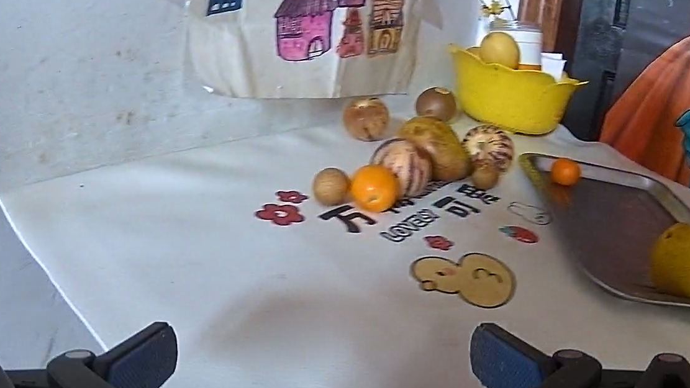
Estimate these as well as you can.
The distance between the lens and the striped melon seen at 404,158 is 0.335 metres.
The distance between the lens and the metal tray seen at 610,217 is 0.384 metres.
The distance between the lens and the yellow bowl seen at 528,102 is 0.576 metres.
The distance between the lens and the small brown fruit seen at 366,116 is 0.464 metres.
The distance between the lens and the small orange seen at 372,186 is 0.313 metres.
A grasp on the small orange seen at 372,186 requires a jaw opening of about 0.034 metres.
